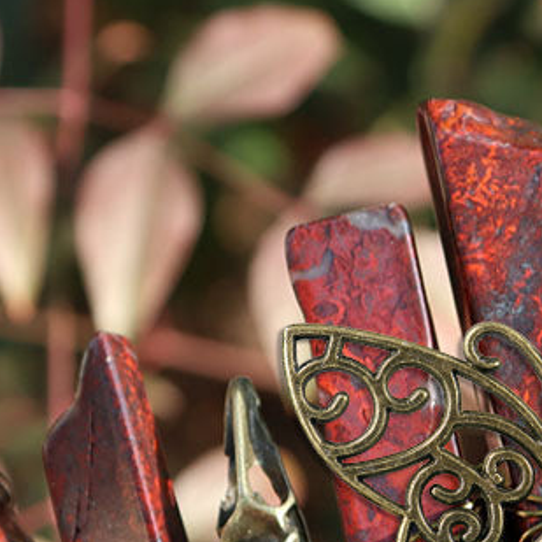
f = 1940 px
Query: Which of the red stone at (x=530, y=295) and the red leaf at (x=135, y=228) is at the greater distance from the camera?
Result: the red leaf
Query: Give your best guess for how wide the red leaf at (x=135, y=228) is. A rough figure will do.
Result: about 0.02 m
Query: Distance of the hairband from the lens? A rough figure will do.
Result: about 0.23 m
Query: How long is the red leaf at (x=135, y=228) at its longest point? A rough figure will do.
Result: about 0.03 m
